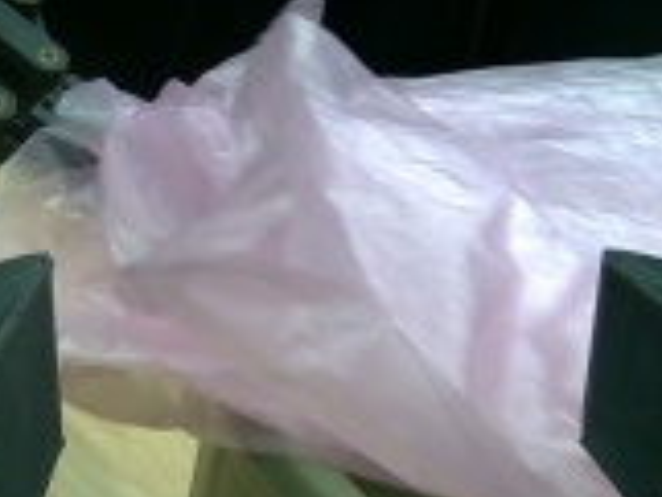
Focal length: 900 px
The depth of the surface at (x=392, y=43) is 64.9in.
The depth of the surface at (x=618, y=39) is 65.1in.
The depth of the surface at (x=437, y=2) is 63.9in.
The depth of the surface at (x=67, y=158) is 7.6in.
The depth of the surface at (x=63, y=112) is 7.9in.
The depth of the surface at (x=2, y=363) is 3.0in.
